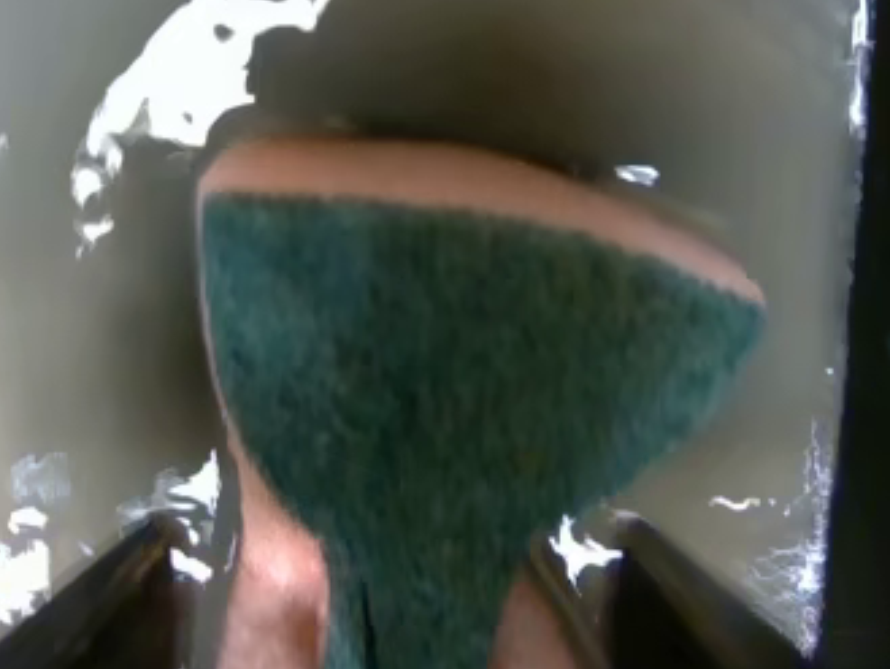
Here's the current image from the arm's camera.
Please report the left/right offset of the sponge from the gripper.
0.008 m to the right.
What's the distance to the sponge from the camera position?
Around 0.080 m.
